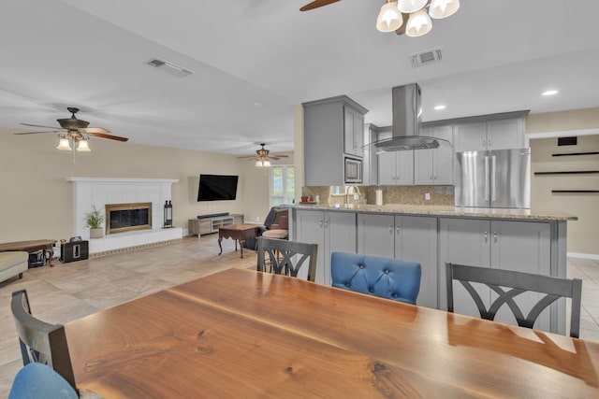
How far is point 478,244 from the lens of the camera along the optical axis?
2.55 metres

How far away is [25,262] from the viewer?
442cm

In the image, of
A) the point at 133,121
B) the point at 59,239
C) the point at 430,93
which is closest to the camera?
the point at 430,93

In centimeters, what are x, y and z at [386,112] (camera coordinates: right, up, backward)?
(135, 136, -443)

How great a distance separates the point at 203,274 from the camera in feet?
14.8

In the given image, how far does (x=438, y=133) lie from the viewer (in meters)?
4.99

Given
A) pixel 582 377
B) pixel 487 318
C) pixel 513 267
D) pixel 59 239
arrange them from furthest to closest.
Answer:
pixel 59 239 → pixel 513 267 → pixel 487 318 → pixel 582 377

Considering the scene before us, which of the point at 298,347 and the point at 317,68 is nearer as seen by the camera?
the point at 298,347

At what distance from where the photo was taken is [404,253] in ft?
9.47

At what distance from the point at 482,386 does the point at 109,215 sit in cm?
747

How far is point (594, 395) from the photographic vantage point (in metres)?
0.70

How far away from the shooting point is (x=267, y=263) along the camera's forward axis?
4.57m

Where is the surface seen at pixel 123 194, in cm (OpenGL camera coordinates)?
(-414, 11, -668)

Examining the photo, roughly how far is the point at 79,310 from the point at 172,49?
120 inches

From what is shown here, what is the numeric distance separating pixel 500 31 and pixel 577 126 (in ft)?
11.5

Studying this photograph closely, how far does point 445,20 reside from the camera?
6.32ft

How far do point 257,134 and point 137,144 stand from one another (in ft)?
10.7

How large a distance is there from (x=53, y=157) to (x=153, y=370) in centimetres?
676

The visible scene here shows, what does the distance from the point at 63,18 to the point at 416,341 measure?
285 cm

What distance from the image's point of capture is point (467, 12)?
184 cm

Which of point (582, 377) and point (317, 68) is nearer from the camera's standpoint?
point (582, 377)

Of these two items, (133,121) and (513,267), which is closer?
(513,267)

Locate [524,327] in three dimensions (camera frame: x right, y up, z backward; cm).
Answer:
(86, -49, -109)
